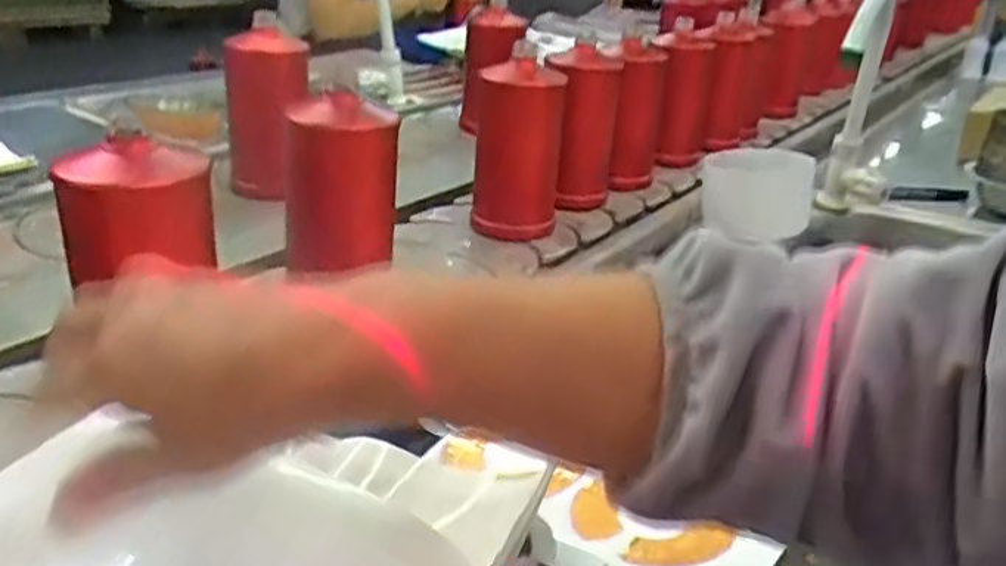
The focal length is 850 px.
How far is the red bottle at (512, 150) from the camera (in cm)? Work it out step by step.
Edge pixels: (524, 57), (510, 241)
Actual span ≈ 19.1 cm
Apparent span = √((524 − 510)² + (241 − 57)²) = 185 px
Depth = focal length × actual span ÷ apparent span = 850 × 19.1 ÷ 185 = 87.8 cm
